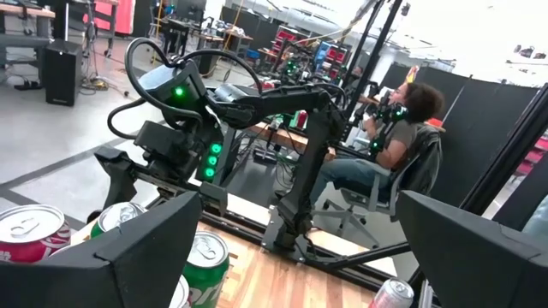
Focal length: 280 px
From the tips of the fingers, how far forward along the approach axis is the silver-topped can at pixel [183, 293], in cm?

9.4 cm

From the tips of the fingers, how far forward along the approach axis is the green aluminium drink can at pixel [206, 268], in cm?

13.3 cm

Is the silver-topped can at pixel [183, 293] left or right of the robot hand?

left

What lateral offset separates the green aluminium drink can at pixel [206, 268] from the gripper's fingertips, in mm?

left: 82 mm

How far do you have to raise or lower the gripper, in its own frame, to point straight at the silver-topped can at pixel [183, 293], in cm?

down: 14.6 cm

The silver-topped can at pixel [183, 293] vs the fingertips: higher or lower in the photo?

lower

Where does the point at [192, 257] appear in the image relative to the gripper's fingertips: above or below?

below

